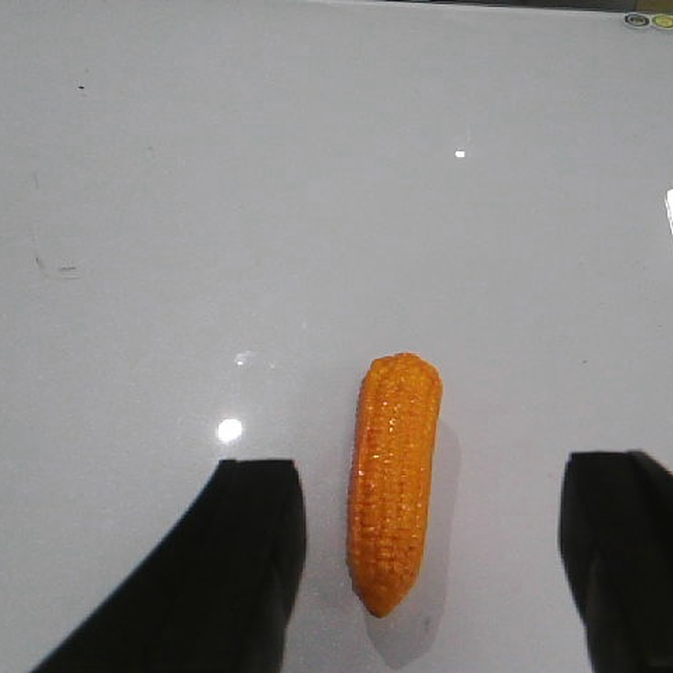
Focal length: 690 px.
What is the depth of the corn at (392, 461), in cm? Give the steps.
Actual size: about 13.5 cm
Edge pixels: (375, 614), (405, 354)
Size in pixels = sqrt((405 - 375)^2 + (614 - 354)^2) = 262 px
Depth = focal length * actual size / size in pixels = 690 * 13.5 / 262 = 35.6 cm
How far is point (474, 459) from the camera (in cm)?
39.7
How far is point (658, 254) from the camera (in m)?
0.51
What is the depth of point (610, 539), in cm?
9.5
